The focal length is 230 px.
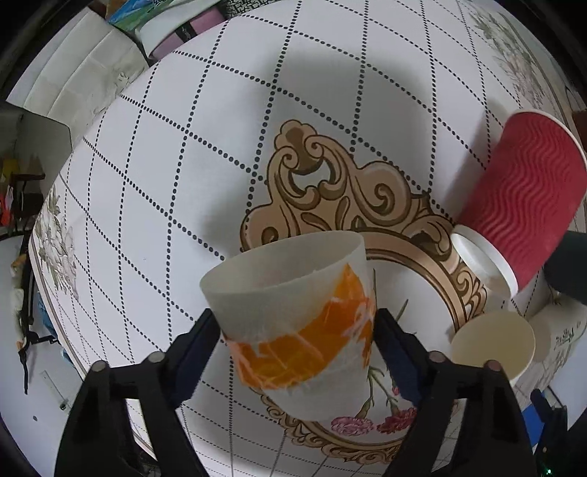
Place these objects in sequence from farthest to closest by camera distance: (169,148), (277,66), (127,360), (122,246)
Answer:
1. (127,360)
2. (122,246)
3. (169,148)
4. (277,66)

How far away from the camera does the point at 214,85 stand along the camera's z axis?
0.161 m

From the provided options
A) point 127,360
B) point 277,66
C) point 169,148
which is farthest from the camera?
point 127,360

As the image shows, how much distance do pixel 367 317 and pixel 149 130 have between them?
249 millimetres

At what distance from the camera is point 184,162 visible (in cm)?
17.7

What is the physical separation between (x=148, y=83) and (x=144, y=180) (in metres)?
0.119

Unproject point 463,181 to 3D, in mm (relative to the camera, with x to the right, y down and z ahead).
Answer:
(159, -62, 159)

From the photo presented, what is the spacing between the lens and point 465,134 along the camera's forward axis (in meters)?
0.149

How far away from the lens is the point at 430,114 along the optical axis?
15.0cm

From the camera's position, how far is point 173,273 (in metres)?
0.197

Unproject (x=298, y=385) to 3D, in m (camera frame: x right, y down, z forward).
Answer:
(0.002, 0.062, 0.087)

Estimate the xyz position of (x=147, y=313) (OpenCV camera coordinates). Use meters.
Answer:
(-0.166, 0.075, 0.209)

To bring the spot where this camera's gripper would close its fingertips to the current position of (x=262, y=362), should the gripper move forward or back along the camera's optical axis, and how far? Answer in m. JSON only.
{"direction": "back", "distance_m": 0.045}

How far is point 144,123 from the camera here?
172 mm

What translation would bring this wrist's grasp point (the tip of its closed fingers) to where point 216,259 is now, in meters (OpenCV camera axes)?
(-0.067, -0.024, 0.059)

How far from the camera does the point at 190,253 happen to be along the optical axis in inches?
7.53

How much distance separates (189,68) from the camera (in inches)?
6.24

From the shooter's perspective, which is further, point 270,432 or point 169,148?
point 270,432

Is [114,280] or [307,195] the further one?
[114,280]

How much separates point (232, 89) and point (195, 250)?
0.152 m

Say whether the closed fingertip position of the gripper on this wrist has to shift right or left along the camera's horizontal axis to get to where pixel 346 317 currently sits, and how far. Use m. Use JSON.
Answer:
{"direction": "right", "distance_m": 0.021}

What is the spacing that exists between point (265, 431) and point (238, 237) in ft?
0.892

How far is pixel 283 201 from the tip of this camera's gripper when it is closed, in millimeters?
86

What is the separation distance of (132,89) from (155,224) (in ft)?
0.564

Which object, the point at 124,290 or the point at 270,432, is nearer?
the point at 124,290

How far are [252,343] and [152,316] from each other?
0.631ft

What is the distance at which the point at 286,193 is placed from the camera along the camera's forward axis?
6.92 inches
